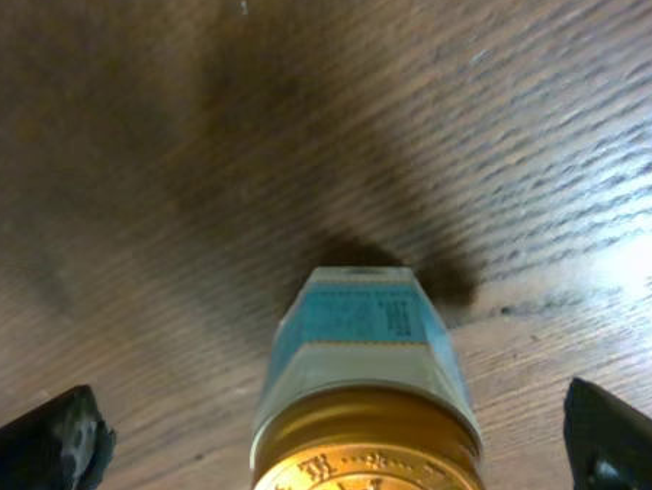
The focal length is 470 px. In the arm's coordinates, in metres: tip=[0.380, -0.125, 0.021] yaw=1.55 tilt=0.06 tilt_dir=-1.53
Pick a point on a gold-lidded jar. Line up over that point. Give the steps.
Gold-lidded jar: pixel (362, 403)
Where the gripper would land: (320, 323)
Error right in the picture: about 0.009 m
Error up in the picture: about 0.017 m, after correcting for the viewing angle (in raw pixels, the point is below the landing spot)
Picture right, in the arm's axes = (cos(yaw), sin(yaw)) = (cos(1.55), sin(1.55)) = (0.021, 1.000)
Picture up, in the arm's axes = (-sin(yaw), cos(yaw)) = (-1.000, 0.021)
Move = error right * picture right + error up * picture up = 0.009 * (0.021, 1.000) + 0.017 * (-1.000, 0.021) = (-0.017, 0.009) m
Target = tip + move = (0.380, -0.125) + (-0.017, 0.009) = (0.363, -0.116) m
Distance to move = sqrt((-0.017)^2 + 0.009^2) = 0.019 m
Lined up before the move (within 0.02 m)? 0.019 < 0.02, so yes
